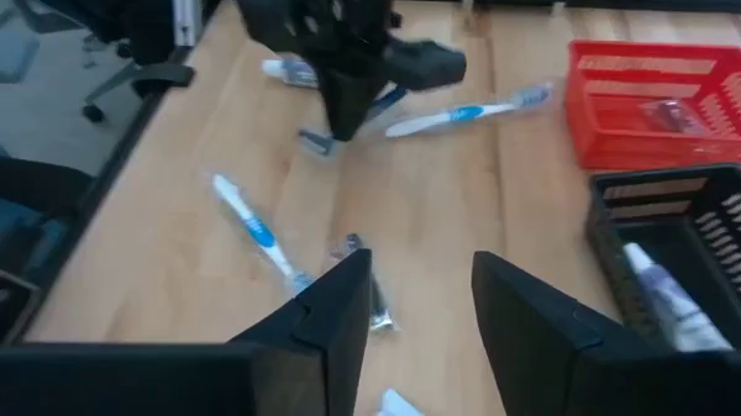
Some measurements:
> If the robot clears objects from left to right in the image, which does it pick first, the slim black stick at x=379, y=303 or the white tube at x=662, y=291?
the slim black stick
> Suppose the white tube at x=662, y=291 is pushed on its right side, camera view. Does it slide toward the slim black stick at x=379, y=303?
yes
